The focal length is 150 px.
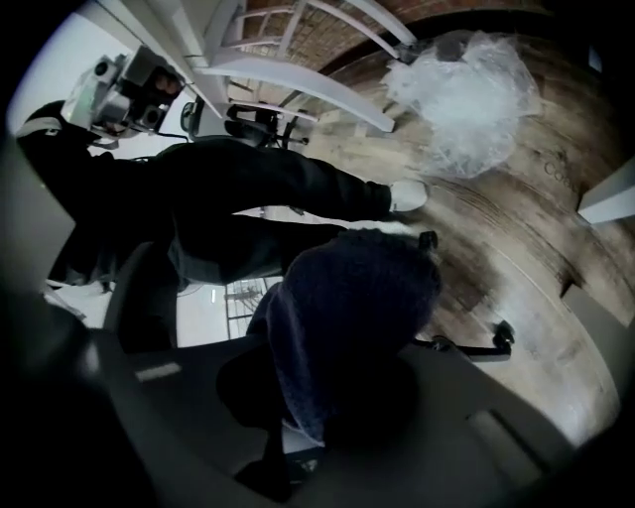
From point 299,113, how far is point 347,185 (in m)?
1.089

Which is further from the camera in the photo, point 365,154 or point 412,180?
point 365,154

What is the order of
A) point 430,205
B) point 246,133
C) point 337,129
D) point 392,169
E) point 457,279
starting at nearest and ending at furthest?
point 457,279 < point 430,205 < point 392,169 < point 337,129 < point 246,133

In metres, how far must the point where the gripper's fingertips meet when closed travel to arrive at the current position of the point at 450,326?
0.567

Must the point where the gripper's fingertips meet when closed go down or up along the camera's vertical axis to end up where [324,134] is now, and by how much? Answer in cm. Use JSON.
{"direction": "up", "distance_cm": 94.4}

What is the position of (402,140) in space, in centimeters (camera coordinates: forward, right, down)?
(49.0, 33.8, -46.0)

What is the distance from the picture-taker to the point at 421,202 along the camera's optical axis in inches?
18.05

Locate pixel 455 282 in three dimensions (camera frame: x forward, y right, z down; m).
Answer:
(0.381, 0.436, 0.097)

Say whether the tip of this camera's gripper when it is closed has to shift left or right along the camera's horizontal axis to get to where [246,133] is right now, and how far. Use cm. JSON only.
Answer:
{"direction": "left", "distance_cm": 63.4}

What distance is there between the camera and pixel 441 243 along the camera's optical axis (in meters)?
0.423

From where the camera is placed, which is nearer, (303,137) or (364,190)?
(364,190)

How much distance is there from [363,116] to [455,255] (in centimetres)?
60.4

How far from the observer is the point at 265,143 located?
1.184m

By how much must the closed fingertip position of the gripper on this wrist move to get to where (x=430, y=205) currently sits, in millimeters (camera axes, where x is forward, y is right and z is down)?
(339, 391, -214)

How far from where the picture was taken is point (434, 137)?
1.204ft

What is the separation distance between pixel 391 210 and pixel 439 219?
7.13 inches

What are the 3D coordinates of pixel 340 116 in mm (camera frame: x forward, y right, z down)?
(801, 139, -907)

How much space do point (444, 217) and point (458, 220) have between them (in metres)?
0.047

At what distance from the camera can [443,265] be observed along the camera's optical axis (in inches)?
16.54

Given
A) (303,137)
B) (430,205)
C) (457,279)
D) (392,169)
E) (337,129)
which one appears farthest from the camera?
(303,137)

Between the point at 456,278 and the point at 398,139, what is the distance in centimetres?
58.3

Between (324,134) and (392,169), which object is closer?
(392,169)

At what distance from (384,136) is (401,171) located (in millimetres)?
209

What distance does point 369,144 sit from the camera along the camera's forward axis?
0.640 m

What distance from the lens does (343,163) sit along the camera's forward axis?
0.824m

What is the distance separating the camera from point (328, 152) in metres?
0.945

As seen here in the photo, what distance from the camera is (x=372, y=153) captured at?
634 millimetres
